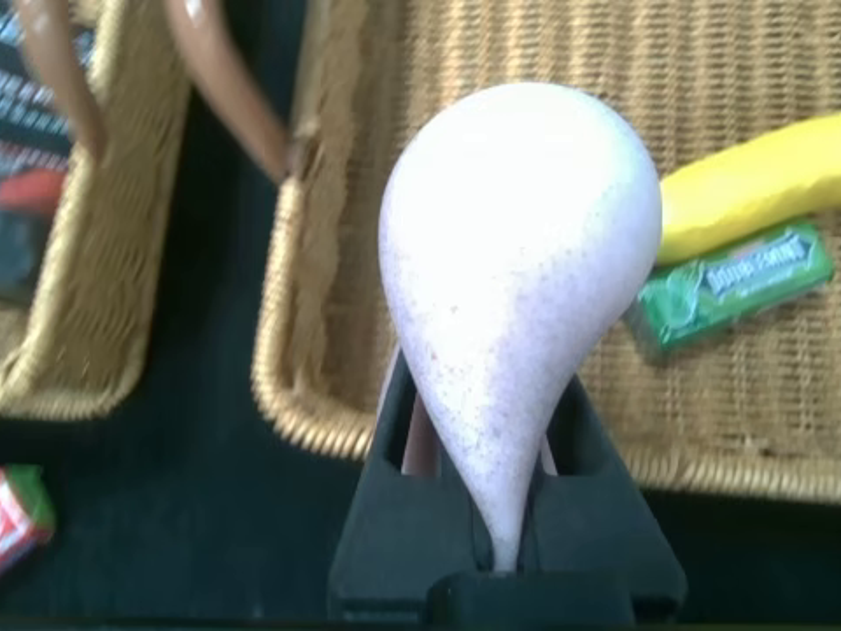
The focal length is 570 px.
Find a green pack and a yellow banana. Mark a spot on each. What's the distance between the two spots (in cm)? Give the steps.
Green pack: pixel (733, 279), depth ≈ 23.2 cm
Yellow banana: pixel (820, 167), depth ≈ 22.2 cm
Difference in the image plane ≈ 5.3 cm
Depth difference = 23.2 - 22.2 = 1.0 cm
Total distance = sqrt(difference in the image plane^2 + depth difference^2) = sqrt(5.3^2 + 1.0^2) = 5.4 cm
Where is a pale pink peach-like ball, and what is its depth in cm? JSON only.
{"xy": [512, 263], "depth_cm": 7.7}
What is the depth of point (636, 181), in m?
0.081
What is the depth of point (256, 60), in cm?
27.0
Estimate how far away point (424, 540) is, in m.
0.071
